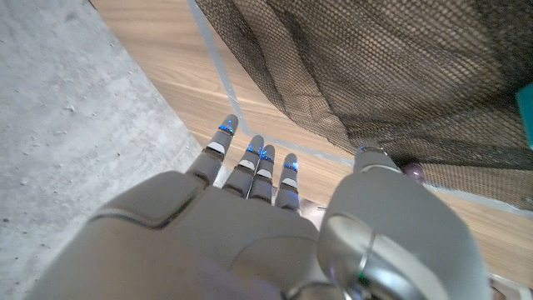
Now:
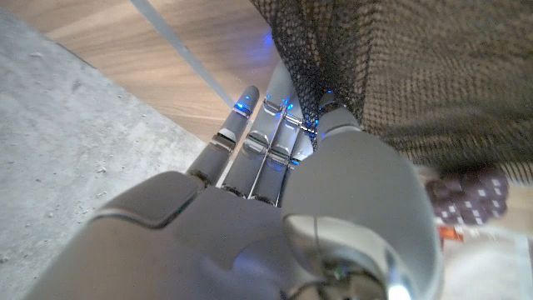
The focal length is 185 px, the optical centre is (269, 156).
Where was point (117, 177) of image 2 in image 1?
[83, 121]
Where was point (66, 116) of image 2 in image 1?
[49, 40]
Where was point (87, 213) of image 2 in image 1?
[37, 147]
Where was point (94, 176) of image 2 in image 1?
[59, 111]
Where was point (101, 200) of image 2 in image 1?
[59, 140]
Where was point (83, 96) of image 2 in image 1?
[75, 29]
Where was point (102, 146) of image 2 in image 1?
[78, 84]
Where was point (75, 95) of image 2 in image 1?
[66, 25]
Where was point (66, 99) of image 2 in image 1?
[55, 24]
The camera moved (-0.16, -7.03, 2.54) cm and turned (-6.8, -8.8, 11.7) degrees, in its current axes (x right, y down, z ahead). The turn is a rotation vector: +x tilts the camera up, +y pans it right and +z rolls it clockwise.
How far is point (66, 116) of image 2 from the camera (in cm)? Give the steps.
In image 1: (49, 40)
Lens distortion: small, but non-square pixels can throw off triangulation
Depth ~ 27.6 cm
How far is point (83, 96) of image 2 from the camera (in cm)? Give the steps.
In image 1: (75, 29)
Lens distortion: small, but non-square pixels can throw off triangulation
Depth ~ 28.9 cm
